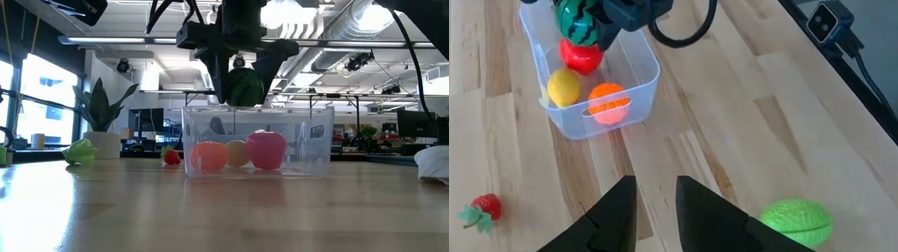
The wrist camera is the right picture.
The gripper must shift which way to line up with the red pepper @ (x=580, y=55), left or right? Left
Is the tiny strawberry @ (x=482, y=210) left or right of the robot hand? Left
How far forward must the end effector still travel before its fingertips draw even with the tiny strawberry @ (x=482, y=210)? 18.9 cm
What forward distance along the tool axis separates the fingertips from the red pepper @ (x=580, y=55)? 32.1 cm
